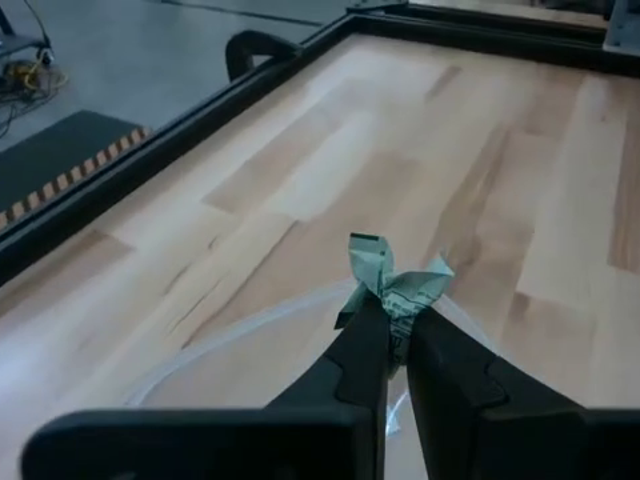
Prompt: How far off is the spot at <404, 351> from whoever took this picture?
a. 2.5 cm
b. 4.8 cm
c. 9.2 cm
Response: c

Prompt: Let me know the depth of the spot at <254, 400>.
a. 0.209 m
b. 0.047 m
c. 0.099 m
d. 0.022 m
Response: a

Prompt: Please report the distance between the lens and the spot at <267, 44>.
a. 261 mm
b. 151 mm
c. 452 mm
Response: c

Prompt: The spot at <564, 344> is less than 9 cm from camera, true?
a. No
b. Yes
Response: a

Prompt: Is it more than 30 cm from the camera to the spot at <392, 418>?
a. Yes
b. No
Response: b

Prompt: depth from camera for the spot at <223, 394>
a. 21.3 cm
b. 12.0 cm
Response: a

